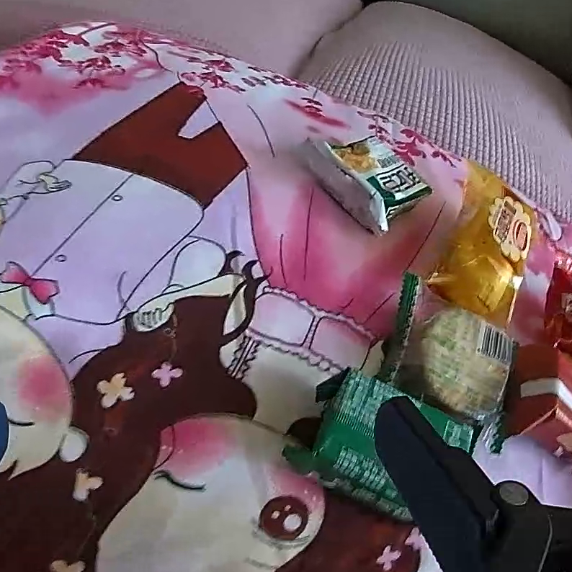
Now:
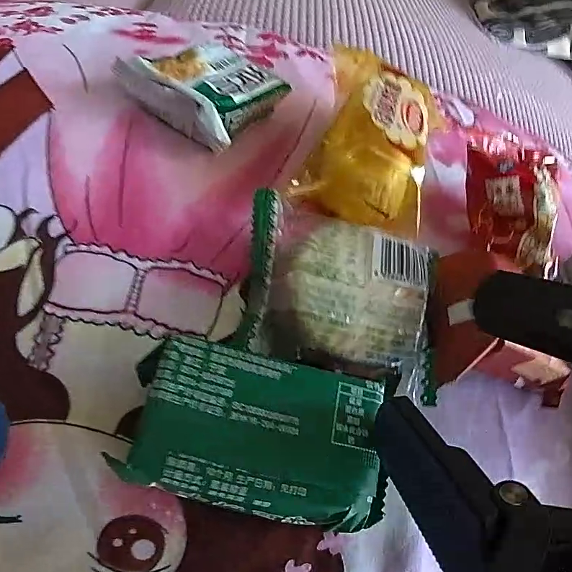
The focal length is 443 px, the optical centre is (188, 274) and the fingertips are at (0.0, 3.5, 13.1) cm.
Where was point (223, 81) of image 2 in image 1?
[387, 178]
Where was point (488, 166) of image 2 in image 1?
[566, 282]
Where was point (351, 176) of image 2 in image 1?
[471, 275]
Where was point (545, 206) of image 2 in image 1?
out of view
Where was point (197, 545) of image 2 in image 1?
[329, 525]
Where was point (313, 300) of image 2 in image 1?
[437, 361]
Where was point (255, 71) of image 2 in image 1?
[409, 173]
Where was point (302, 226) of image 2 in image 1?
[432, 306]
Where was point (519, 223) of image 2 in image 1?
out of view
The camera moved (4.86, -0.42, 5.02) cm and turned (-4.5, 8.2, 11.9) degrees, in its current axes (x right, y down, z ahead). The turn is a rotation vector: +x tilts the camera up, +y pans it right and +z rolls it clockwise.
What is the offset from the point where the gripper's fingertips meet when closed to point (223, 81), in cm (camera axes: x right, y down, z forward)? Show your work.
In image 1: (387, 178)
Lens distortion: too large to triangulate
Depth: about 18.9 cm
Right of the camera: about 1.6 cm
Down from the camera: about -8.9 cm
Offset = (right, down, depth) - fingertips = (1.6, -8.9, 18.9) - (0.0, 3.5, 13.1) = (1.6, -12.4, 5.8) cm
Would the fingertips close on that exact spot? no
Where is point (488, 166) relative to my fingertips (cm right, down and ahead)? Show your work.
In image 1: (566, 282)
Lens distortion: too large to triangulate
Depth: about 16.2 cm
Right of the camera: about 13.5 cm
Down from the camera: about -4.9 cm
Offset = (right, down, depth) - fingertips = (13.5, -4.9, 16.2) - (0.0, 3.5, 13.1) = (13.5, -8.4, 3.1) cm
Would the fingertips close on that exact spot? no
